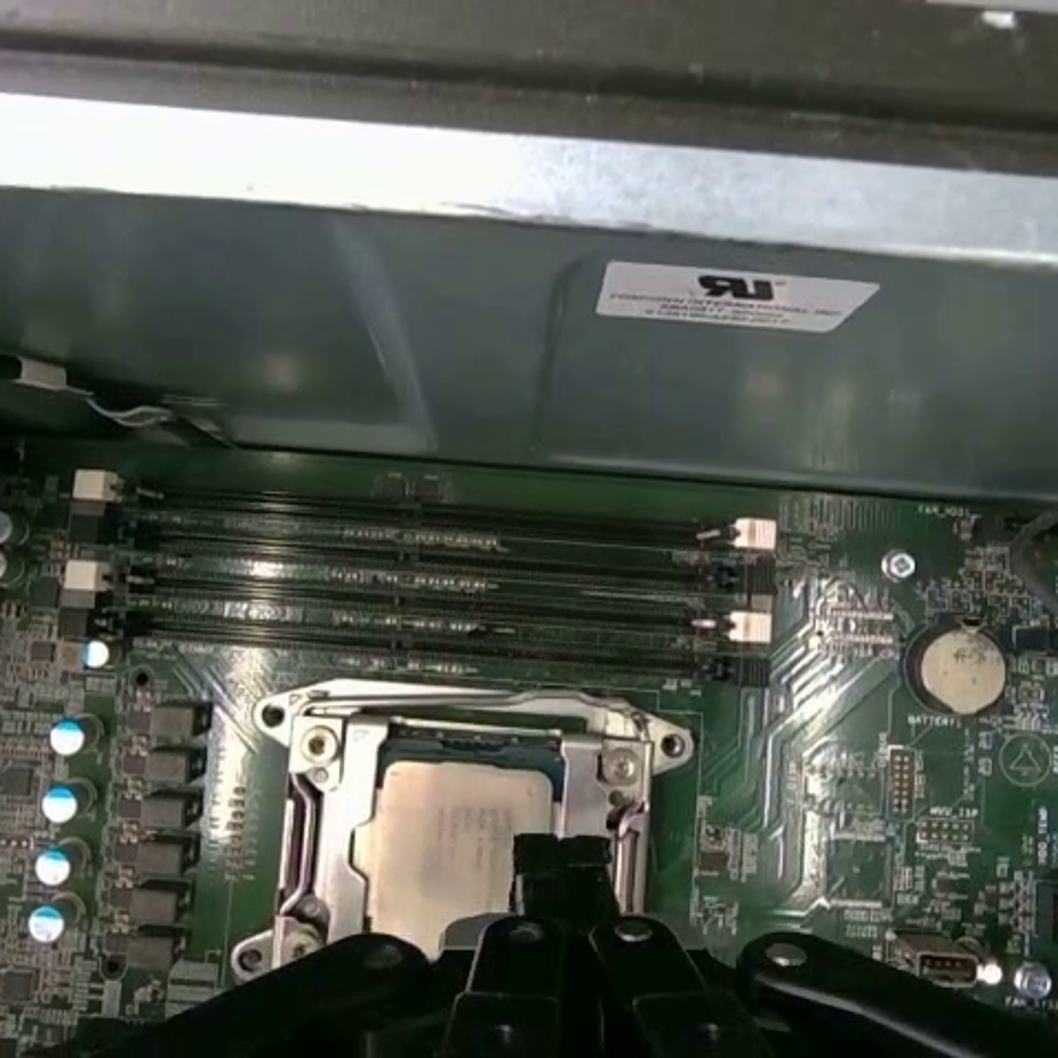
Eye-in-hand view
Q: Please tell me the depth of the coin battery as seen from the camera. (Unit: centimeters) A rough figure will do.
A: 20
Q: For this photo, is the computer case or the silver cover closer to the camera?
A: computer case
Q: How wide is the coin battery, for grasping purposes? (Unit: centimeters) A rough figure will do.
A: 2
